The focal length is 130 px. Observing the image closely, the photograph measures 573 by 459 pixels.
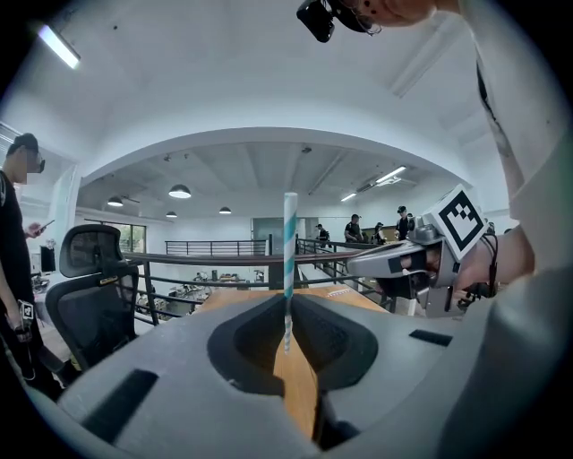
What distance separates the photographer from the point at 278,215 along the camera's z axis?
22.098 ft

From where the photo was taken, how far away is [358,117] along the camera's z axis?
3.936 feet

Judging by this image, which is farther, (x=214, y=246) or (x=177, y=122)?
(x=214, y=246)

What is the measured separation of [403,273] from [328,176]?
17.982 feet

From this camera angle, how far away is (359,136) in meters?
1.185

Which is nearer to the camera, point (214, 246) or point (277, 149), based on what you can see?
point (277, 149)

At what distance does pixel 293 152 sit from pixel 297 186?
2.603 metres

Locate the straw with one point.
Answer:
[289,251]

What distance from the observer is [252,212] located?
6588 mm

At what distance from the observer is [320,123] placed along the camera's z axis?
1147 millimetres

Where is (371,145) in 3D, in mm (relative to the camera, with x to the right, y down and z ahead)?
(985, -964, 1290)

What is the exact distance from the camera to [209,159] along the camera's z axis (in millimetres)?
3657

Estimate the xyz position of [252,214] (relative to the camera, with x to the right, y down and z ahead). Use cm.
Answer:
(-168.7, -66.1, 658.9)

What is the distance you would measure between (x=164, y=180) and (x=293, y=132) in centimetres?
580.6

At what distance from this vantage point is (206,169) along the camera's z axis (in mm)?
4130

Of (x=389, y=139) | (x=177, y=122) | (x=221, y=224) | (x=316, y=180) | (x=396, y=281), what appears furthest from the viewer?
(x=221, y=224)

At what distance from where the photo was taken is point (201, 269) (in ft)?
20.328

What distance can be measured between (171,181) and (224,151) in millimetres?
3036
